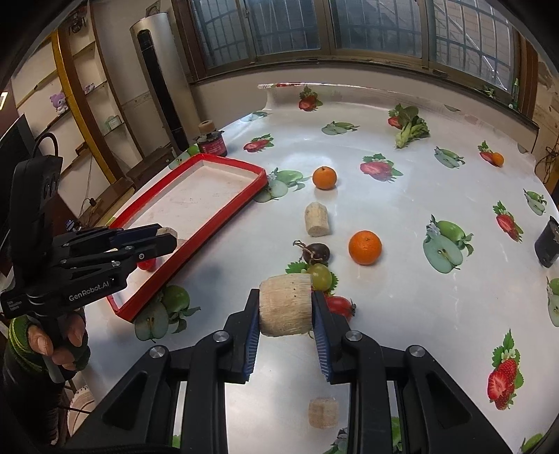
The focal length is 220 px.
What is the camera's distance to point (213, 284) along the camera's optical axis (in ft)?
0.784

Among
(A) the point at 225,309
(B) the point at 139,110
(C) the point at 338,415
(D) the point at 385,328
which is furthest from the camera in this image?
(B) the point at 139,110

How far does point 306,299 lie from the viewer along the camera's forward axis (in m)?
0.106

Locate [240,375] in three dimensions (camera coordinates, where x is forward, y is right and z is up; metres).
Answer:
(0.065, -0.016, -0.049)

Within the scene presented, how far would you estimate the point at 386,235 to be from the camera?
244 millimetres

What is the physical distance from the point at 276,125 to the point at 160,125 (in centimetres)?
197.7

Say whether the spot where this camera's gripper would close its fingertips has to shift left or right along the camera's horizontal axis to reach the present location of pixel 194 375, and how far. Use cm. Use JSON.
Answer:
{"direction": "left", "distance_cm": 3.1}

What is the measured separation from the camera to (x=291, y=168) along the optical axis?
1.191 ft

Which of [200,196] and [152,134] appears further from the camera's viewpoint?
[152,134]

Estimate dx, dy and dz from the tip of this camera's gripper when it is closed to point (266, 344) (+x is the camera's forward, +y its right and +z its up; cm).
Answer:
(5.9, -1.9, -6.3)

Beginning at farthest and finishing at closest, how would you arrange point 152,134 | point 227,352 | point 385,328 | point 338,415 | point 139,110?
point 152,134 > point 139,110 > point 385,328 > point 338,415 > point 227,352

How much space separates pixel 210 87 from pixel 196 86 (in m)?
0.209

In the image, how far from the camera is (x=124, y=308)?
0.640 feet

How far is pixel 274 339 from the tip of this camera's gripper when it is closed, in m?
0.085

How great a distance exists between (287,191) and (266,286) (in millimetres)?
231

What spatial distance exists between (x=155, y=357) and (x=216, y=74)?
7.168 ft

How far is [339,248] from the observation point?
245 millimetres

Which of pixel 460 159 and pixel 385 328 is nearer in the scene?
pixel 385 328

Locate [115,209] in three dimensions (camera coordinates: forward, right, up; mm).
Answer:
(1382, -1428, 262)

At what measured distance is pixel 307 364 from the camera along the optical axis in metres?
0.171

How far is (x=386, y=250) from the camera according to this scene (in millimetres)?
232

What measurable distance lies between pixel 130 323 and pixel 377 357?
0.288 meters

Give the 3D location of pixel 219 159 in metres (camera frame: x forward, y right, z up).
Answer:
(0.377, -0.125, 0.155)

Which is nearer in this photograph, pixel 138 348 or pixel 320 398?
pixel 320 398

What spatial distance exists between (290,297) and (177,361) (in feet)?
0.205

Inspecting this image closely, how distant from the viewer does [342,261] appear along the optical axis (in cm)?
23.3

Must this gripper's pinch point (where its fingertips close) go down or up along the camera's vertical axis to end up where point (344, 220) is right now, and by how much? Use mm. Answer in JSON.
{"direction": "up", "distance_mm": 62}
